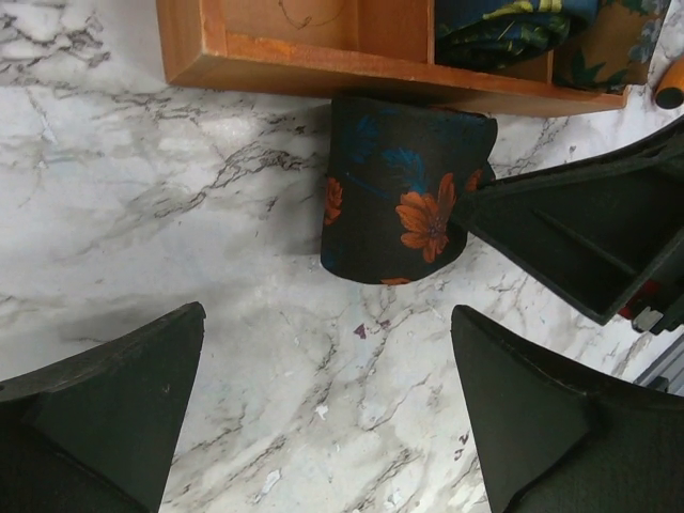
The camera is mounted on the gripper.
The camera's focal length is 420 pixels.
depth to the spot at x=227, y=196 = 174 millimetres
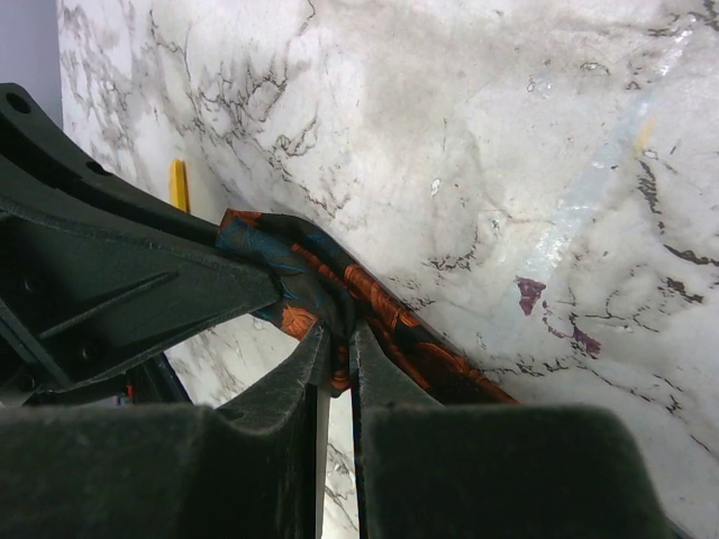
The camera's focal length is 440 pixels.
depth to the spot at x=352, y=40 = 139 millimetres
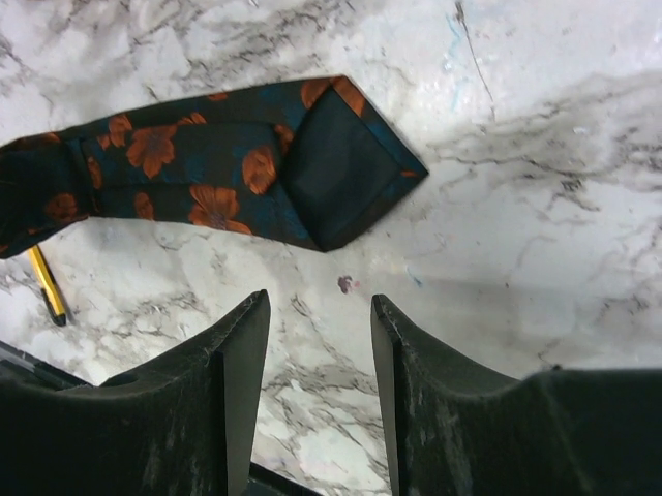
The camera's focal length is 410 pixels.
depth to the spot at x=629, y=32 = 120 millimetres
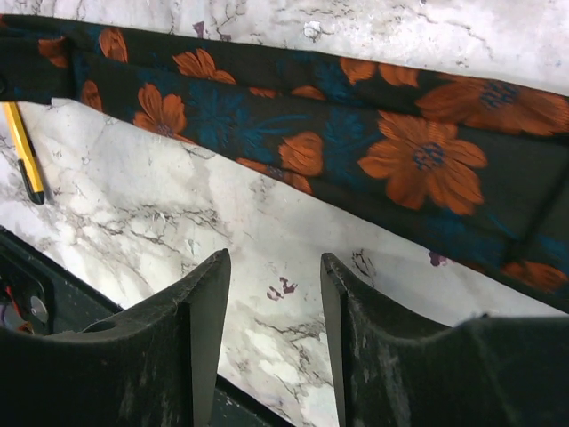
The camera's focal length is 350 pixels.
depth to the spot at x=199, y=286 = 104 millimetres
